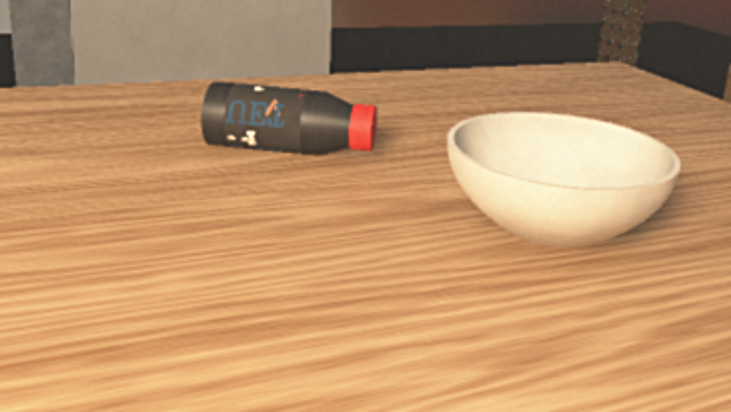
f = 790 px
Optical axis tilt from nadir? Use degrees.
66 deg

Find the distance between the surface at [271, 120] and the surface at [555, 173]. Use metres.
0.18 m

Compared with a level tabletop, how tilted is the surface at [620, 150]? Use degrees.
71 deg

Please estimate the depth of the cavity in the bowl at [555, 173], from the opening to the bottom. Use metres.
0.04 m

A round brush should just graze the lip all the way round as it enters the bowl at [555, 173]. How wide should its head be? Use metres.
0.12 m

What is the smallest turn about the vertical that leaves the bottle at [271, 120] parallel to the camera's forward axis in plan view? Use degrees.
81 deg

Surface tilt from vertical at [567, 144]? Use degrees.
25 deg

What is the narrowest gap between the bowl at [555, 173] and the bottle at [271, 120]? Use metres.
0.07 m

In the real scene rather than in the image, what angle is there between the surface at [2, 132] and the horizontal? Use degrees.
0 deg

